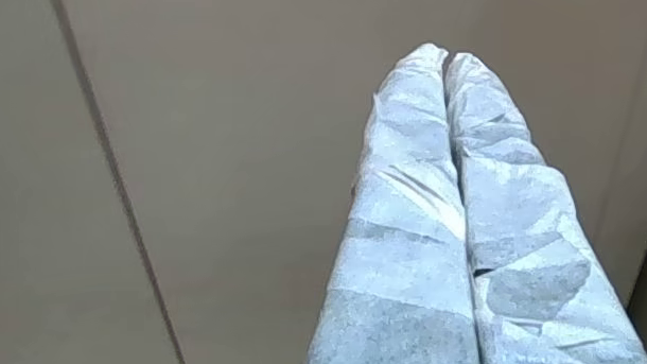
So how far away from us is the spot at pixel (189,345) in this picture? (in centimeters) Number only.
68.8

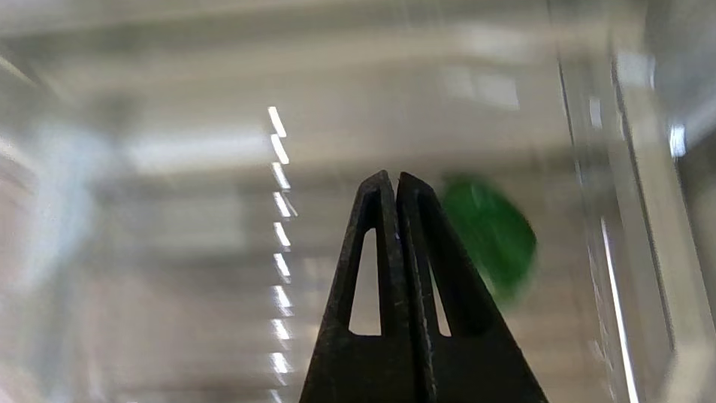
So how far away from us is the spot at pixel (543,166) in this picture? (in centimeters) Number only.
33.1

